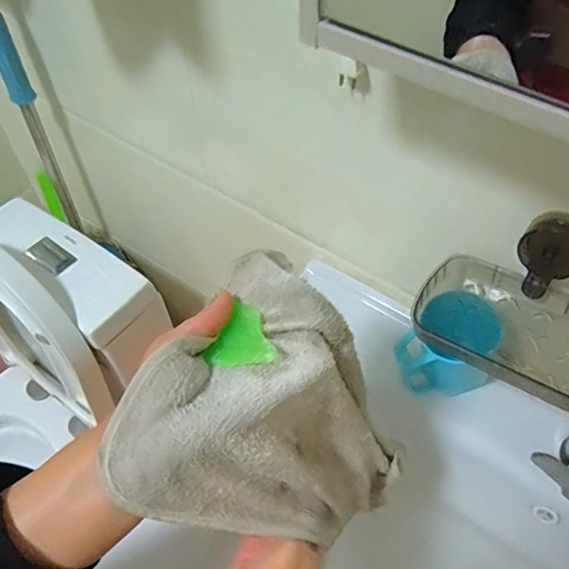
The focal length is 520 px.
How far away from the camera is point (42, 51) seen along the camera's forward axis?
2.778ft

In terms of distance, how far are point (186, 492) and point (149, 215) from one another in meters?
0.948

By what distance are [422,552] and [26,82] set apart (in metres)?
0.913

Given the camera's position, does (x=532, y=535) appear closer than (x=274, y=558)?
No

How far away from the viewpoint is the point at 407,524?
646 millimetres

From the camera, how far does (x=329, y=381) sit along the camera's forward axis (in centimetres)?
36.1

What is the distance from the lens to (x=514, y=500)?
60.6cm

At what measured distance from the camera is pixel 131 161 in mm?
1037

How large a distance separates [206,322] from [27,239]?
71.0cm

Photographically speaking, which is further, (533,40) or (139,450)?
(533,40)

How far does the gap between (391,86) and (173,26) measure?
0.301 metres

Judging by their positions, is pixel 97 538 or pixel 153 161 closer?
pixel 97 538

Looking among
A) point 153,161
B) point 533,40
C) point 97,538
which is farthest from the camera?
point 153,161

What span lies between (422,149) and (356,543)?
485 millimetres

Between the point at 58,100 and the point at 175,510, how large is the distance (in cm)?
80.8

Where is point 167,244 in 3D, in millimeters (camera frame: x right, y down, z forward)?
(-274, -90, 1252)

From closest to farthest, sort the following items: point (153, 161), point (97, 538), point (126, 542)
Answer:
point (97, 538), point (126, 542), point (153, 161)

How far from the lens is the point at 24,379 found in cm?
115.3

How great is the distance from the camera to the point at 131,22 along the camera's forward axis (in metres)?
0.651

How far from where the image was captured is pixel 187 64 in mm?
721

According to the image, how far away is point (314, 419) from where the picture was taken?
1.231 ft

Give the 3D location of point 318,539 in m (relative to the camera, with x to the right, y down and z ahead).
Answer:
(0.024, 0.182, 0.360)

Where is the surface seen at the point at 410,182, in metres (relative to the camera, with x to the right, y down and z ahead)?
(0.137, -0.109, 0.574)
